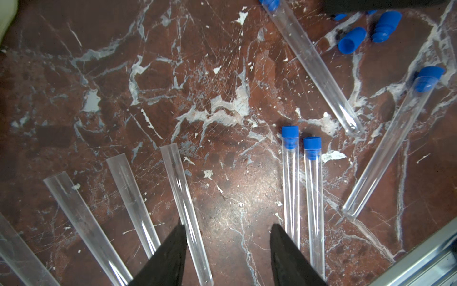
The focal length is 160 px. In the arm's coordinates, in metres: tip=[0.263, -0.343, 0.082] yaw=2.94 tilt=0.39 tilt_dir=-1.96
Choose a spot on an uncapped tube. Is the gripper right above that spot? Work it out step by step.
Uncapped tube: pixel (185, 197)
Spot straight below the gripper: (222, 188)
Offset right in the picture ≈ -0.037 m
Offset up in the picture ≈ -0.008 m
Picture right, in the arm's axes = (cos(yaw), sin(yaw)) = (cos(2.94), sin(2.94)) = (-0.980, 0.200)
Picture up, in the arm's axes = (-sin(yaw), cos(yaw)) = (-0.200, -0.980)
Move = offset right × picture right + offset up × picture up = -0.037 × (-0.980, 0.200) + (-0.008) × (-0.200, -0.980) = (0.038, 0.000) m
Goal = tip + move = (0.263, -0.343) + (0.038, 0.000) = (0.301, -0.343) m
Distance to move = √(0.038² + 0.000²) = 0.038 m
Lined up (within 0.02 m)? 0.038 ≥ 0.02, so no
